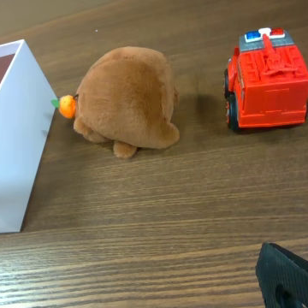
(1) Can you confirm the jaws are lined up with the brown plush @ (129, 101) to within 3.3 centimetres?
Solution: Yes
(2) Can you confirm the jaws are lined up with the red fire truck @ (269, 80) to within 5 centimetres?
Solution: No
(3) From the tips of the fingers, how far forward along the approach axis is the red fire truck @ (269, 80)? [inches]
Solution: I'd say 5.4 inches.
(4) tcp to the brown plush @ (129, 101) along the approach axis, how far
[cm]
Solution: Still 16.2 centimetres.
